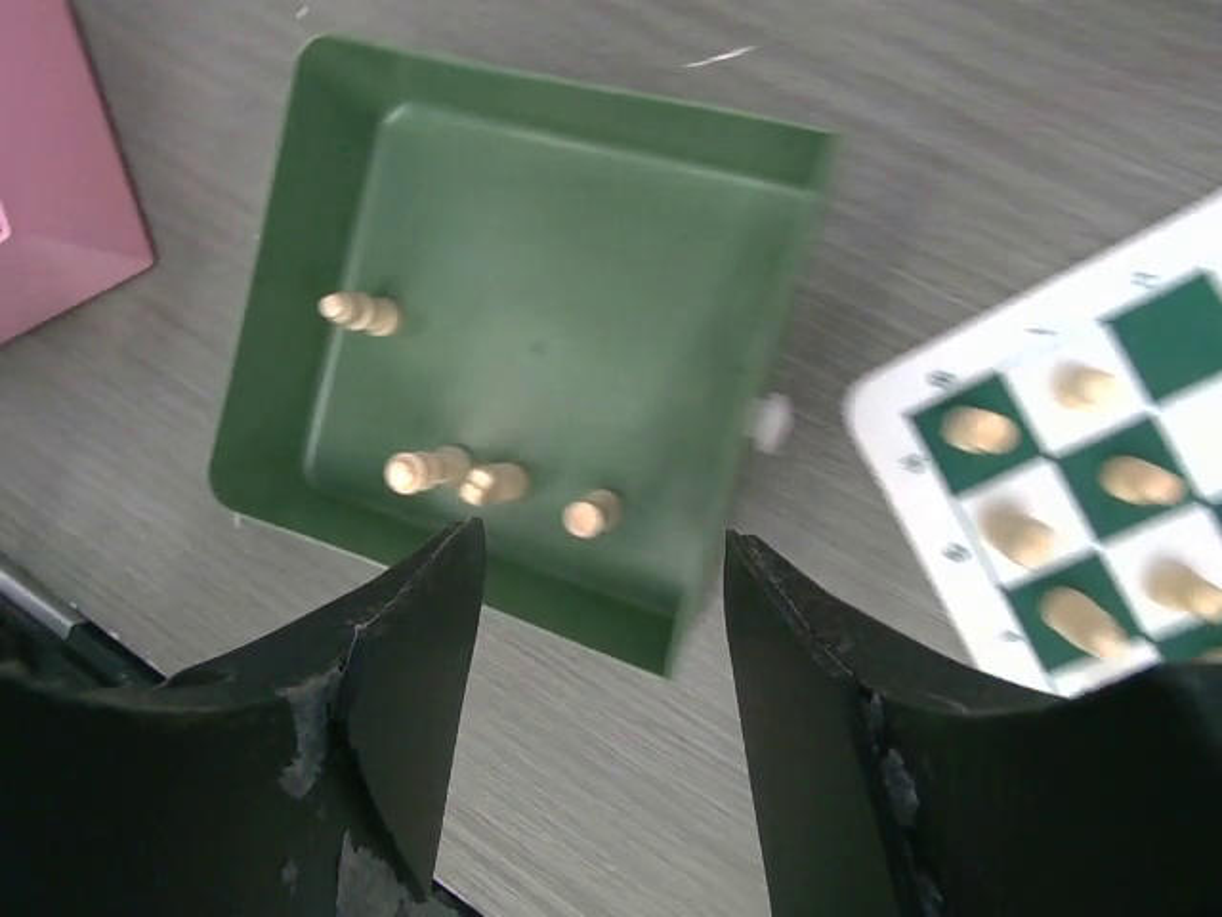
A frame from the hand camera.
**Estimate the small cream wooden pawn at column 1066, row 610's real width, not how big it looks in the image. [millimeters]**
16 millimeters

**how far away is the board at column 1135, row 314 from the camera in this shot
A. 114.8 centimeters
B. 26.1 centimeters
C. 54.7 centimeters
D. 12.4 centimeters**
B. 26.1 centimeters

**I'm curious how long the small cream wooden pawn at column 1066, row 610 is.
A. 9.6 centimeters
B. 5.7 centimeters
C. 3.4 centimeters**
C. 3.4 centimeters

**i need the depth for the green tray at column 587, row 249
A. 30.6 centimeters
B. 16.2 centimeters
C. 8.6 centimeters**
A. 30.6 centimeters

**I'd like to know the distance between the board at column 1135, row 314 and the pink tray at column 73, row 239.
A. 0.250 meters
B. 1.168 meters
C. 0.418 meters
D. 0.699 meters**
C. 0.418 meters

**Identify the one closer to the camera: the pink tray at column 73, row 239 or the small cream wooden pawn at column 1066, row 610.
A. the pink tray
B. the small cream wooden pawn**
B. the small cream wooden pawn

